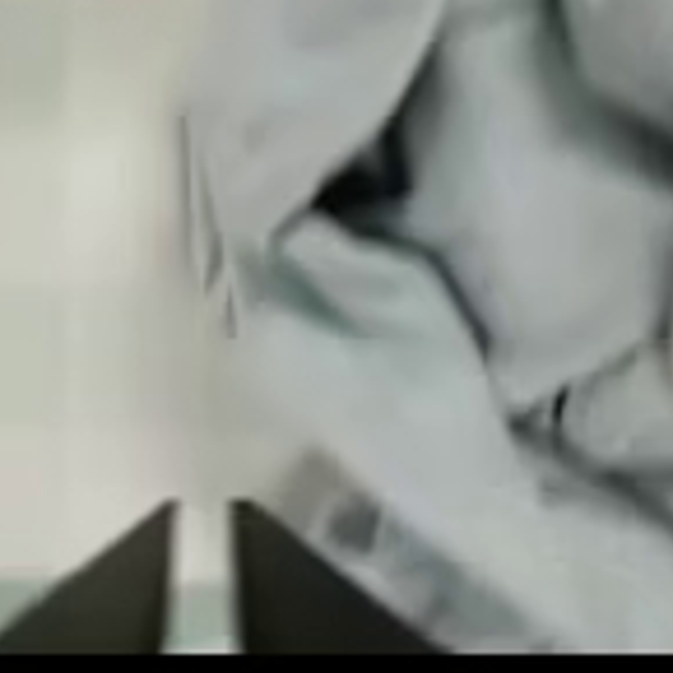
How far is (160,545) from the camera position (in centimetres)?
16.9

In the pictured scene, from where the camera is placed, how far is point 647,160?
27.2cm

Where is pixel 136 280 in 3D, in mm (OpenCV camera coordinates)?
(-56, -16, 296)

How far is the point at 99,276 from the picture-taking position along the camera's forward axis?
0.295 m

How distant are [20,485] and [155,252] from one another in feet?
0.253

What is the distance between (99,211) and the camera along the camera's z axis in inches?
11.53

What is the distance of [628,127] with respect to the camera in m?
0.272

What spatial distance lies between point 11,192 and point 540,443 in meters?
0.158

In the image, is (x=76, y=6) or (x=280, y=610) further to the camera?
(x=76, y=6)

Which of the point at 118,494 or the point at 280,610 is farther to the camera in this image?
the point at 118,494

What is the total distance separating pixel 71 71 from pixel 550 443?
0.162 m

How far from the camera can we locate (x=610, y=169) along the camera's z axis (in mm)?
269

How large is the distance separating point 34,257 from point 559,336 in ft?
0.468

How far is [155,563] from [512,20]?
0.172m

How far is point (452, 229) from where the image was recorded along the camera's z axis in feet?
0.874

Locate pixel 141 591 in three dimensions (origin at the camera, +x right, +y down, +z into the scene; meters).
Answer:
(-0.027, 0.036, 0.149)

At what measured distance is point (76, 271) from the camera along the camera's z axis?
294mm

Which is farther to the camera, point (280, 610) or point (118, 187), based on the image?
point (118, 187)

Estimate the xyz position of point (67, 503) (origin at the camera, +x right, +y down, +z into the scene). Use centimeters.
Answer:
(-7.7, 4.8, 29.8)

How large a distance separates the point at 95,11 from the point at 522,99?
11.8cm

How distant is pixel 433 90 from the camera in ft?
0.879
